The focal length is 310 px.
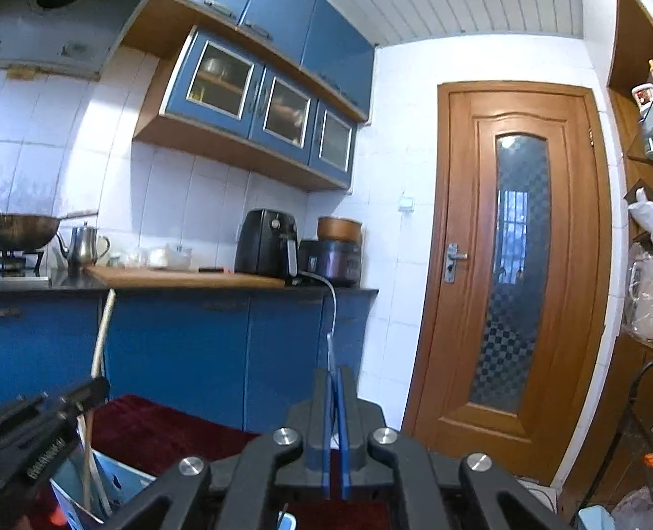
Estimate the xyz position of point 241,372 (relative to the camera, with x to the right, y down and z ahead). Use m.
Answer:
(-0.277, 0.342, 0.906)

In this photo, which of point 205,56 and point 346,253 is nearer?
point 205,56

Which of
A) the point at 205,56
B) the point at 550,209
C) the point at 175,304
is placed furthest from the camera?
the point at 550,209

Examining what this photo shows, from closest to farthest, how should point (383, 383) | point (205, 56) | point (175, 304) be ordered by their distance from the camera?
point (175, 304) < point (205, 56) < point (383, 383)

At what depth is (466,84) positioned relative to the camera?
1.310m

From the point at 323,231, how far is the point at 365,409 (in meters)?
1.426

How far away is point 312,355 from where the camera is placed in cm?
120.1

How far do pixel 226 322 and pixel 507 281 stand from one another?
3.747 ft

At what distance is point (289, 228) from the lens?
4.192 feet

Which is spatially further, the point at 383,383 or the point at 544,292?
the point at 383,383

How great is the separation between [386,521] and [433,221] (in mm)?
1321

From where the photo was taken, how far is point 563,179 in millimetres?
1022

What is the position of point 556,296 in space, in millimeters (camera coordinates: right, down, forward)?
(983, 104, 1023)

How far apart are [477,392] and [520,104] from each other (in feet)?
4.694

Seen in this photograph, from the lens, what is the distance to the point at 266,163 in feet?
4.357

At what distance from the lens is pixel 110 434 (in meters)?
0.315

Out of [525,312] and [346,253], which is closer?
[525,312]

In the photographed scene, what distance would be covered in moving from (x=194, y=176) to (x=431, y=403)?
1.538m

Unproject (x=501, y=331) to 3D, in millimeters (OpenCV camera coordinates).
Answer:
(778, 275, 1165)

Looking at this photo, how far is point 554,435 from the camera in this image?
0.913 metres

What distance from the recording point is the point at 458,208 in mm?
1323

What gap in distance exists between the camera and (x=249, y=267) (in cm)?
122.7

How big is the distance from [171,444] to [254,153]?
1125 millimetres
